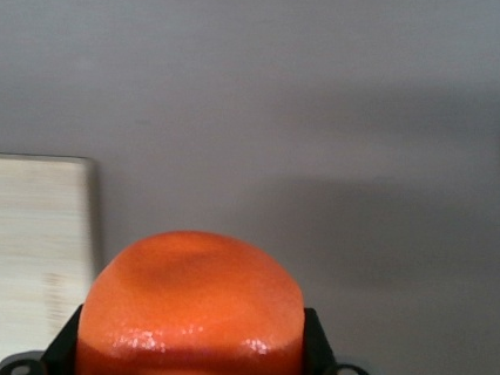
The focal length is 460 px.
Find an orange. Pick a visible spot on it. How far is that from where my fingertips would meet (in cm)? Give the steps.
Where the fingertips would meet: at (196, 341), depth: about 16.4 cm
Orange: at (189, 349), depth: about 12.4 cm
Ahead = object depth - fingertip depth = 12.4 - 16.4 = -4.0 cm
Right of the fingertips: about 0.1 cm
Down from the fingertips: about -1.3 cm
Total distance = sqrt(ahead^2 + right^2 + down^2) = sqrt((-4.0)^2 + 0.1^2 + (-1.3)^2) = 4.2 cm
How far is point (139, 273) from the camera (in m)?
0.139
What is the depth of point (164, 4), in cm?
29.1
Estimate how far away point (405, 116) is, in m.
0.295
